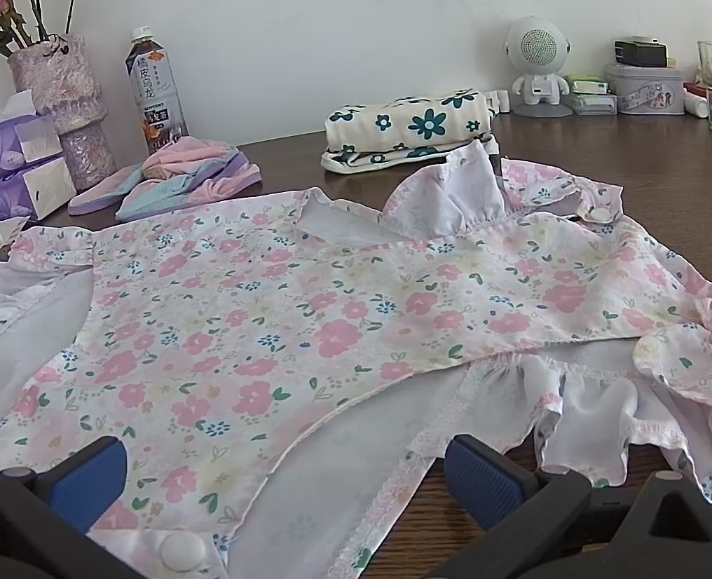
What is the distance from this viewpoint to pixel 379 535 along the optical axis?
0.479 ft

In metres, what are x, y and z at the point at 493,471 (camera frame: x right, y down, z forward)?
(0.030, 0.038, 0.104)

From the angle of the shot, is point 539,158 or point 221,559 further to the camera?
point 539,158

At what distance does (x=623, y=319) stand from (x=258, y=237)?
249 millimetres

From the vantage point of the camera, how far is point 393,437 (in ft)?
0.587

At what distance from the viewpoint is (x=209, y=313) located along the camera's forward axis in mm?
286

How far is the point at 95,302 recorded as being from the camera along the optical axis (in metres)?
0.318

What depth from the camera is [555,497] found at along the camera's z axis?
0.080m

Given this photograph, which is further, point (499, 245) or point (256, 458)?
point (499, 245)

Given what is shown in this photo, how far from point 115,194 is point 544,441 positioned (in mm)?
562

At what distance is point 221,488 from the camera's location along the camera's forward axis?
16.6cm

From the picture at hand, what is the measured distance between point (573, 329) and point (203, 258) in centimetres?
24.8

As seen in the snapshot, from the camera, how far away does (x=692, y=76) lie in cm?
62.7

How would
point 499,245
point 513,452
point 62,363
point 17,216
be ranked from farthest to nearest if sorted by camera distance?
1. point 17,216
2. point 499,245
3. point 62,363
4. point 513,452

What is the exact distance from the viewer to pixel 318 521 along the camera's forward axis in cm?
15.2

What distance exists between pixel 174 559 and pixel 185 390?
91mm

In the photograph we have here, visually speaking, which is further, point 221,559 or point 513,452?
point 513,452

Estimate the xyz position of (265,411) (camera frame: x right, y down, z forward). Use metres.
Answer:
(-0.036, 0.049, 0.202)

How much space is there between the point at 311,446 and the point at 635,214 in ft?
0.908

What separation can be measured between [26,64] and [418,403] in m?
0.728

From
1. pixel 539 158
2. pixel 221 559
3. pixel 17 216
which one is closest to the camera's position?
pixel 221 559

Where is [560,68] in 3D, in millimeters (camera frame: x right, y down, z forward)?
(279, -292, 616)

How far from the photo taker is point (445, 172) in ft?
1.046
